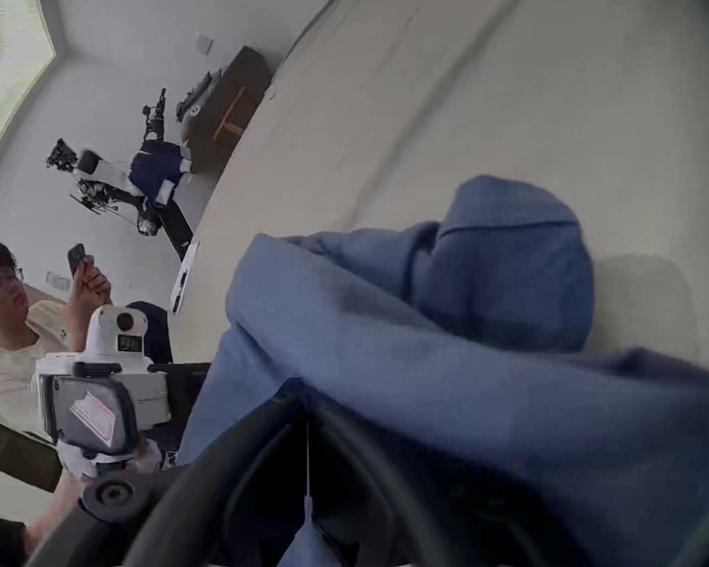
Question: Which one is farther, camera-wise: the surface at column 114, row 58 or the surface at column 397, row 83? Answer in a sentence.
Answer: I think the surface at column 114, row 58.

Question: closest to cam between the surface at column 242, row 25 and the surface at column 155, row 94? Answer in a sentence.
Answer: The surface at column 242, row 25 is closer to the camera.

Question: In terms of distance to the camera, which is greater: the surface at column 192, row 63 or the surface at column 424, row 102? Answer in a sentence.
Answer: It's the surface at column 192, row 63.

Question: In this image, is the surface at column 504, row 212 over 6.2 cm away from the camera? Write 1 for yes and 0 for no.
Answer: 1

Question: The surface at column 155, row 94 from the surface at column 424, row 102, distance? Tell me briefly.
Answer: Around 263.5 cm.

